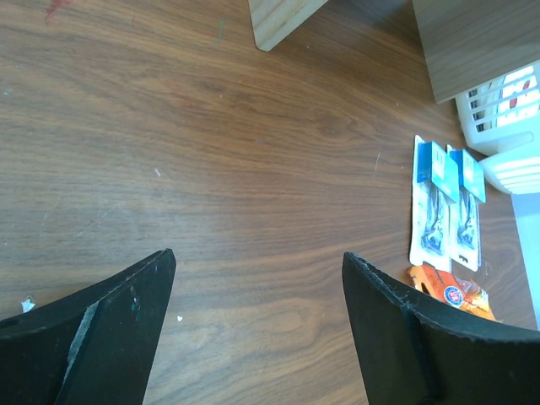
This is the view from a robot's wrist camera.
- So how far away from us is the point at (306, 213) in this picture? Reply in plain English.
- Roughly 13 inches from the viewpoint.
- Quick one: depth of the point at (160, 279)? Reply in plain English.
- Roughly 5 inches.
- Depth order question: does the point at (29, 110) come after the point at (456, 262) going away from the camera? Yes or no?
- no
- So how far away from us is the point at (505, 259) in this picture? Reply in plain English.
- Its depth is about 26 inches.
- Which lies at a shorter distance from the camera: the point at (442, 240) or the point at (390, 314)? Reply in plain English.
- the point at (390, 314)
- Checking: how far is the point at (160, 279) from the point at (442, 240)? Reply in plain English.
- My estimate is 18 inches.
